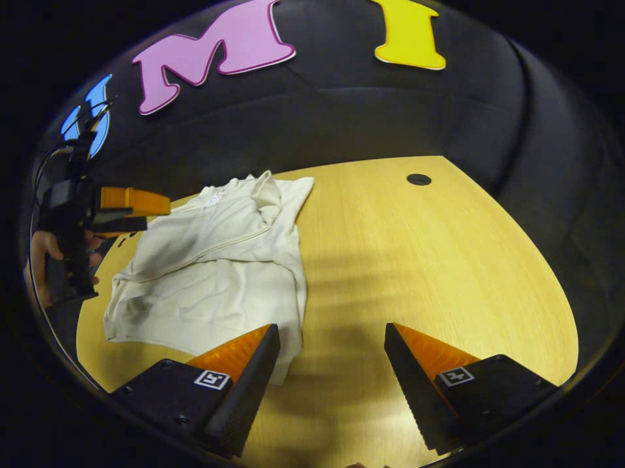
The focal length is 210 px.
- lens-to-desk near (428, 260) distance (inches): 9.8
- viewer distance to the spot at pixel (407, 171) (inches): 16.9
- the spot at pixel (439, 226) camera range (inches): 11.4
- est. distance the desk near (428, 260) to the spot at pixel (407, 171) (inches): 11.0
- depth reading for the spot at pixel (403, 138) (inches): 17.1
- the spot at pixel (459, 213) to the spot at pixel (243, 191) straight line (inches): 18.3
